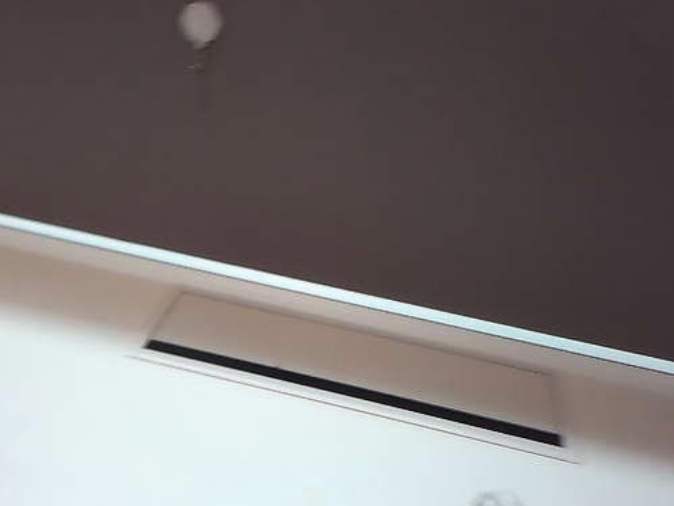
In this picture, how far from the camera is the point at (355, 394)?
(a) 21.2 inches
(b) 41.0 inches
a
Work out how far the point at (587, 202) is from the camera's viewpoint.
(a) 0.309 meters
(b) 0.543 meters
b
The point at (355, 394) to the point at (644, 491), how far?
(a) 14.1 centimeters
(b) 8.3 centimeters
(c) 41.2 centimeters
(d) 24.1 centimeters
d
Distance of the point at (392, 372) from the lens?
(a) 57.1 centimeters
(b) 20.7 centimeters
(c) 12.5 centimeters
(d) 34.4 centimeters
a
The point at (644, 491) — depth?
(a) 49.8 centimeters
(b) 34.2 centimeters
a
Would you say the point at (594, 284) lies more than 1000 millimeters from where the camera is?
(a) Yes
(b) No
b
